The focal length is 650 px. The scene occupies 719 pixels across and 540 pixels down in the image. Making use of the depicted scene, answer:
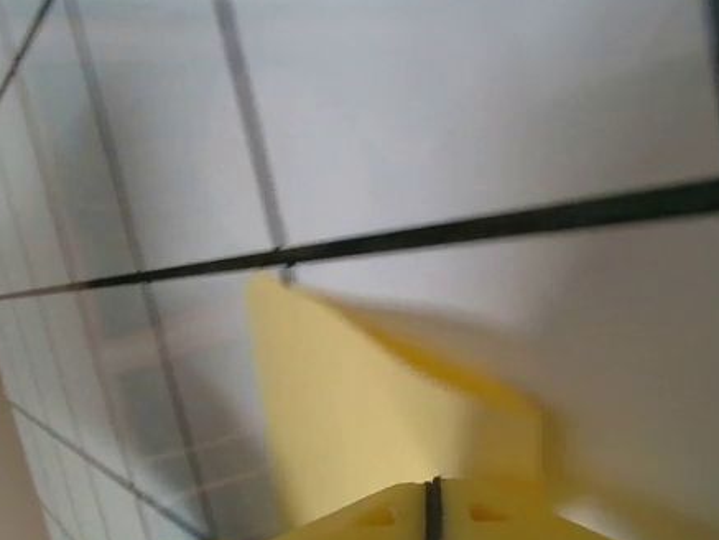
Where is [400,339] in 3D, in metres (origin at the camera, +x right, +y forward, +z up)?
(0.008, 0.117, -0.013)

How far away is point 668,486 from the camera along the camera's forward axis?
0.078m

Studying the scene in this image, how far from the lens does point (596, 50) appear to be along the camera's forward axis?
0.238 ft

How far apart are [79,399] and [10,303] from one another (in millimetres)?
157

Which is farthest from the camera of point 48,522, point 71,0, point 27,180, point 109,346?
point 48,522

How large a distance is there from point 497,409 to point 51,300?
32.2 cm

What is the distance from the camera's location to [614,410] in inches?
3.23

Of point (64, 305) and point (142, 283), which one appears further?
point (64, 305)

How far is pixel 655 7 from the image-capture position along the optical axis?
66mm

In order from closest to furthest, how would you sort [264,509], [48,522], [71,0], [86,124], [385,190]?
[385,190]
[264,509]
[71,0]
[86,124]
[48,522]

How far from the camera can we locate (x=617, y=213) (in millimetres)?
75

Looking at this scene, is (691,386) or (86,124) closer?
(691,386)

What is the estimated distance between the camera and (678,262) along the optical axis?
0.070 meters

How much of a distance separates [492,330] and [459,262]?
0.011 m

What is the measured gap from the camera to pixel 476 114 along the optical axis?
8.9 cm

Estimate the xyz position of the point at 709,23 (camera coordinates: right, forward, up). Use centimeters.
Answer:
(3.5, 6.2, 2.5)

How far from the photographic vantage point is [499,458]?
0.099 m

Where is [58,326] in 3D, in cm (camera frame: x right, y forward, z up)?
(-16.0, 36.3, -3.1)

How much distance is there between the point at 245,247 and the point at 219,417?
6.7 centimetres

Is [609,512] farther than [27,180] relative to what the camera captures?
No

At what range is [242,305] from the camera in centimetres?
16.6

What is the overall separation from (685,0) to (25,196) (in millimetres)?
350

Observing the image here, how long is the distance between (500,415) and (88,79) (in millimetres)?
187
